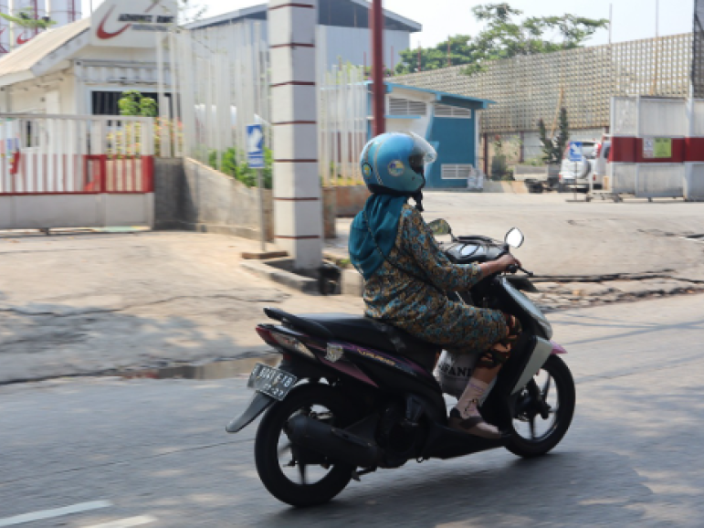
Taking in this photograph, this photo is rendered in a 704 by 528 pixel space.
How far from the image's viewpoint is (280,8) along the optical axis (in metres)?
11.3

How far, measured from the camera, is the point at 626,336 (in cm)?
881

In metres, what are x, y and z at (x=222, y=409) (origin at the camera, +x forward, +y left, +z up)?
(6.09, 0.85, -0.95)

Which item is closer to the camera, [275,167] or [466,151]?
[275,167]

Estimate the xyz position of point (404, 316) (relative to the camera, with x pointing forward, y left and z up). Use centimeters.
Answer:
(430, -24, -24)

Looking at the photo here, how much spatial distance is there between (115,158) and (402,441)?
437 inches

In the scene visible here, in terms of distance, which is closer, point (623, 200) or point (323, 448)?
point (323, 448)

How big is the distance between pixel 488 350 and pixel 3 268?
7.59 m

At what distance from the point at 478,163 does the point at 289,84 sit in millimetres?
25954

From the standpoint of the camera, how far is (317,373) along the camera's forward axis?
4110 millimetres

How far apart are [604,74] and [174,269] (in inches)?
1018

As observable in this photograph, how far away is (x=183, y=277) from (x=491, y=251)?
6.62 meters

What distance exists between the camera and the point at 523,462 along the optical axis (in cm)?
491

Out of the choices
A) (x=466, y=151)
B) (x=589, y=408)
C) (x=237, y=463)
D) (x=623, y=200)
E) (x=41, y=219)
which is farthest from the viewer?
(x=466, y=151)

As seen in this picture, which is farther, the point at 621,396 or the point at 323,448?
the point at 621,396

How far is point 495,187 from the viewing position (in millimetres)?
35049

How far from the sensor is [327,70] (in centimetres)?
1406

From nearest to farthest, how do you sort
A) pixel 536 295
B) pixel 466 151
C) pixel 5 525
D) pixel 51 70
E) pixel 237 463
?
pixel 5 525, pixel 237 463, pixel 536 295, pixel 51 70, pixel 466 151

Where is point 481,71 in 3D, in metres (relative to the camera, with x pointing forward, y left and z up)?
(38.17, -5.31, 7.88)

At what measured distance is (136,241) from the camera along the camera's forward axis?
1269cm

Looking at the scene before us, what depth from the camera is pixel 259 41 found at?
1308 cm

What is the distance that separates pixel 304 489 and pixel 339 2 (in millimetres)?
43023

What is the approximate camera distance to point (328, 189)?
12.8 metres
